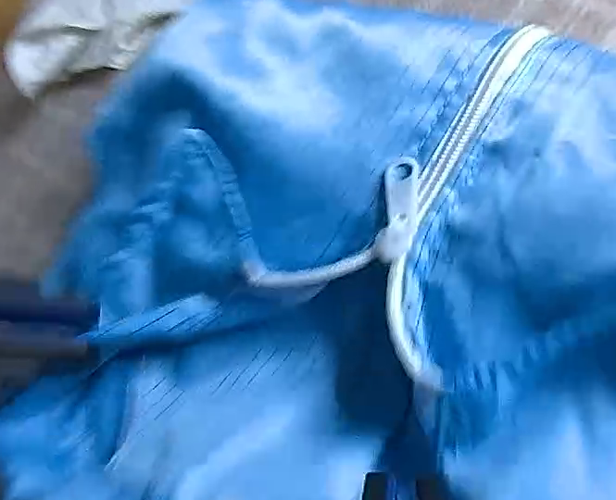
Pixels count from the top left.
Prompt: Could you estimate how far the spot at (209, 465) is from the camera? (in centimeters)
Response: 16.4 cm

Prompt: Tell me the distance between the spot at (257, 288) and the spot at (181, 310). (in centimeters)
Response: 3.1 cm

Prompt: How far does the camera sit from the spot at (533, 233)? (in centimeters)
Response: 14.3 cm

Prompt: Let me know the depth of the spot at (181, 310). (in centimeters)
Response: 19.2 cm

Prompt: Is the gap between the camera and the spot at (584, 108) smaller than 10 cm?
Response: nope

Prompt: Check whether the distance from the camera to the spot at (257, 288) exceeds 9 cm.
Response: yep

